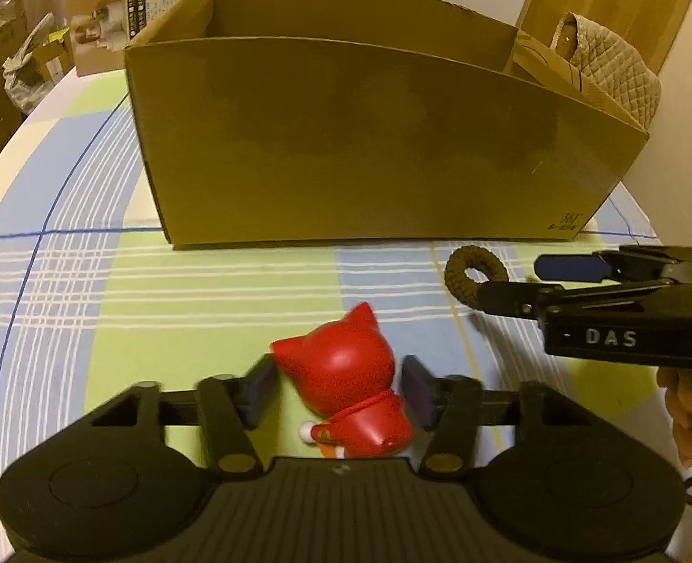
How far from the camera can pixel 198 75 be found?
11.7 centimetres

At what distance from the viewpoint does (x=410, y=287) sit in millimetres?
220

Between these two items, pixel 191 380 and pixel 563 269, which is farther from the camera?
pixel 563 269

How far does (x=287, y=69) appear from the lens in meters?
0.12

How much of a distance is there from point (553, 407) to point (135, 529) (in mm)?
96

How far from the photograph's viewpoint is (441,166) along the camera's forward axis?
0.18 meters

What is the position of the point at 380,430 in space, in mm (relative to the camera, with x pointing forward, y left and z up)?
(124, -13, -56)

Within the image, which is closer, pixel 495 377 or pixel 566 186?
pixel 495 377

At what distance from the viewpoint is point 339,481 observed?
0.06m

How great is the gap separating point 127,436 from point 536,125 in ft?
0.72

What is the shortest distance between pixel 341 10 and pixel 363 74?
0.698 ft

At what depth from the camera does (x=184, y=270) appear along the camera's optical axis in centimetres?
19.8

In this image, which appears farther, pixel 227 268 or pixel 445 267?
pixel 445 267

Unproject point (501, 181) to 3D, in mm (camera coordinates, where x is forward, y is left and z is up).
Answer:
(200, -97, 62)

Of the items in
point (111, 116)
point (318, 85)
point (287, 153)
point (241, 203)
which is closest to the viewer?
point (318, 85)

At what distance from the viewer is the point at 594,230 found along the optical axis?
11.96 inches

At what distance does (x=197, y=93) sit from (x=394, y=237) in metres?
0.15

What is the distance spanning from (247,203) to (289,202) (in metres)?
0.02

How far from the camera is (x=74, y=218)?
201 millimetres

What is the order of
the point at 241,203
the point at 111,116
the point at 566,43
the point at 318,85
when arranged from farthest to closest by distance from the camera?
the point at 566,43
the point at 111,116
the point at 241,203
the point at 318,85

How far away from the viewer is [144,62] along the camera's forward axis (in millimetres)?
105

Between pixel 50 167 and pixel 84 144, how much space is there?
40mm

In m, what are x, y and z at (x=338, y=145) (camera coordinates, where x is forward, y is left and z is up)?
(0.162, 0.003, 0.065)
